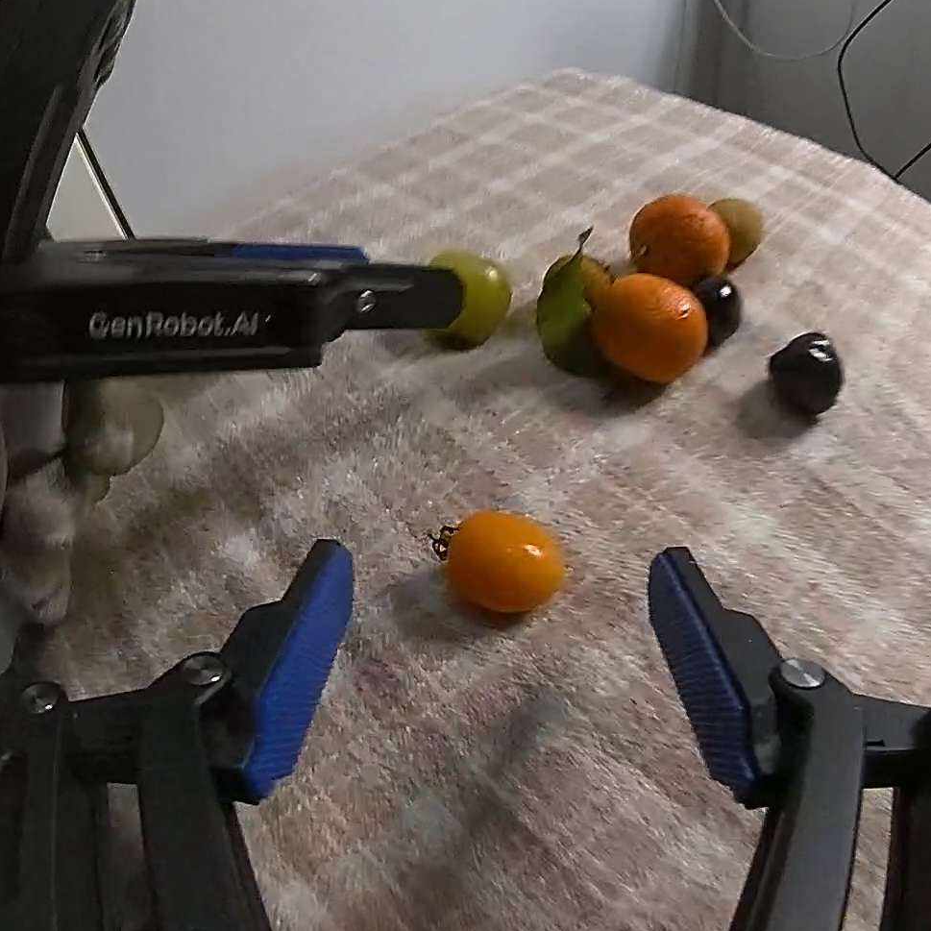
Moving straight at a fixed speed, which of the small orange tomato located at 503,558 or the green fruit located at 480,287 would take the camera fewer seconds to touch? The small orange tomato.
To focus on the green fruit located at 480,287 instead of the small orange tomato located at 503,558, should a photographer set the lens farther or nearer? Farther.
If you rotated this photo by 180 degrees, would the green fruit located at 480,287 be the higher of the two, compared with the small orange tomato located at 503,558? No.
